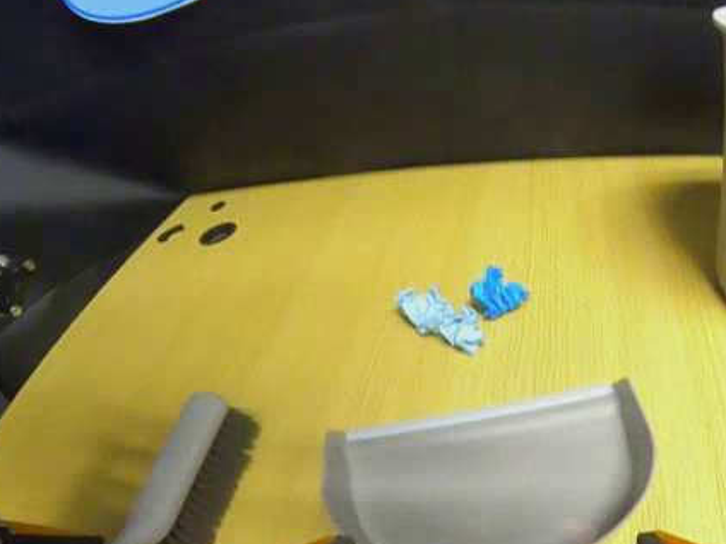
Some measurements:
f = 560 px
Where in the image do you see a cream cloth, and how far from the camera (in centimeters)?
I don't see the cream cloth anywhere in the frame.
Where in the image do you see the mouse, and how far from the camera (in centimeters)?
I can't tell, because I don't see any mouse.
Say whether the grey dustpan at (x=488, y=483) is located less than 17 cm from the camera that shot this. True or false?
False.
